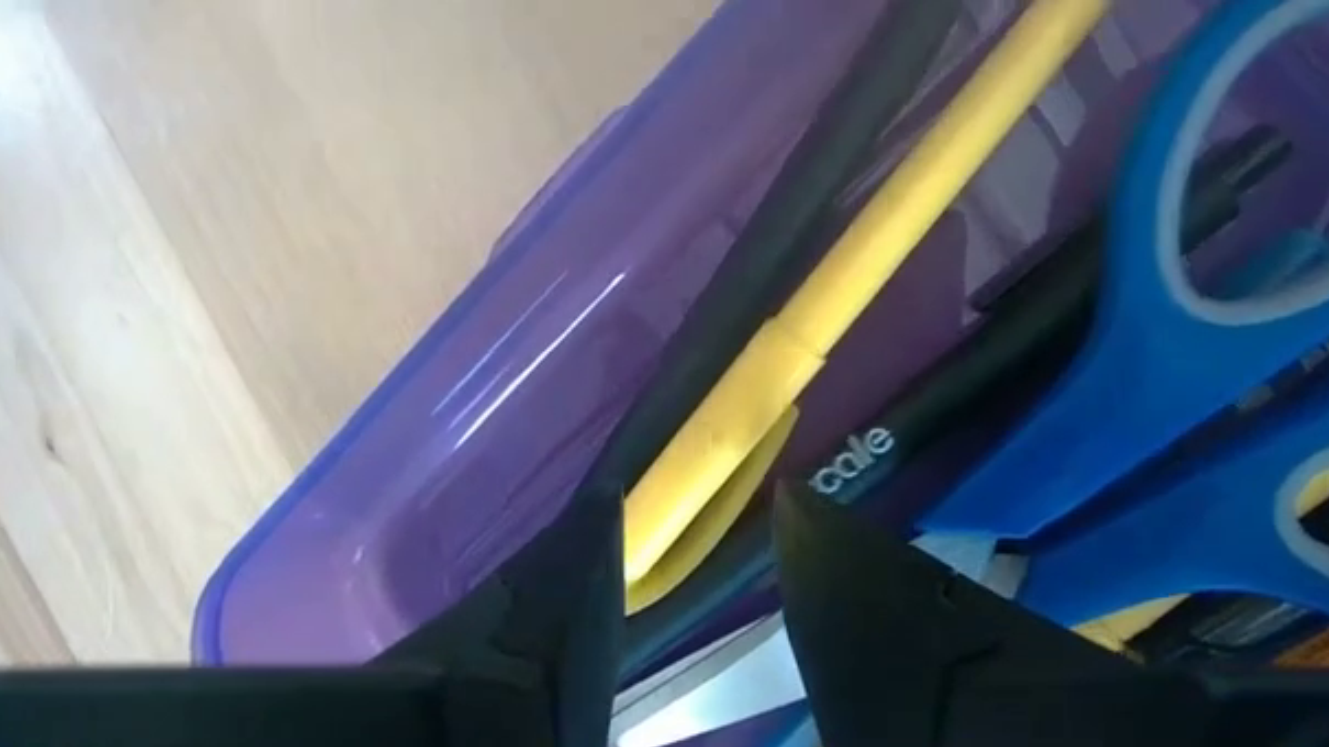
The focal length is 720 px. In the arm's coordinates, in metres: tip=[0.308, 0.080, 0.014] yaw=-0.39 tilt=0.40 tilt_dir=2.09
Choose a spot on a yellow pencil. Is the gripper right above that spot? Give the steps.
Yellow pencil: at (884, 242)
Going straight down, the gripper lands at: (730, 500)
Error right in the picture ~ 0.023 m
Error up in the picture ~ 0.042 m
Picture right, in the arm's axes = (cos(yaw), sin(yaw)) = (cos(-0.39), sin(-0.39)) = (0.925, -0.380)
Picture up, in the arm's axes = (-sin(yaw), cos(yaw)) = (0.380, 0.925)
Move = error right * picture right + error up * picture up = 0.023 * (0.925, -0.380) + 0.042 * (0.380, 0.925) = (0.037, 0.030) m
Goal = tip + move = (0.308, 0.080) + (0.037, 0.030) = (0.345, 0.110) m
Distance to move = sqrt(0.037**2 + 0.030**2) = 0.048 m
Lined up (within 0.02 m)? 0.048 >= 0.02, so no
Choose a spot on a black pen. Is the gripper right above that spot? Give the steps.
Black pen: at (965, 383)
Going straight down, the gripper lands at: (730, 500)
Error right in the picture ~ 0.036 m
Error up in the picture ~ 0.021 m
Picture right, in the arm's axes = (cos(yaw), sin(yaw)) = (cos(-0.39), sin(-0.39)) = (0.925, -0.380)
Picture up, in the arm's axes = (-sin(yaw), cos(yaw)) = (0.380, 0.925)
Move = error right * picture right + error up * picture up = 0.036 * (0.925, -0.380) + 0.021 * (0.380, 0.925) = (0.041, 0.006) m
Goal = tip + move = (0.308, 0.080) + (0.041, 0.006) = (0.349, 0.086) m
Distance to move = sqrt(0.041**2 + 0.006**2) = 0.041 m
Lined up (within 0.02 m)? 0.041 >= 0.02, so no
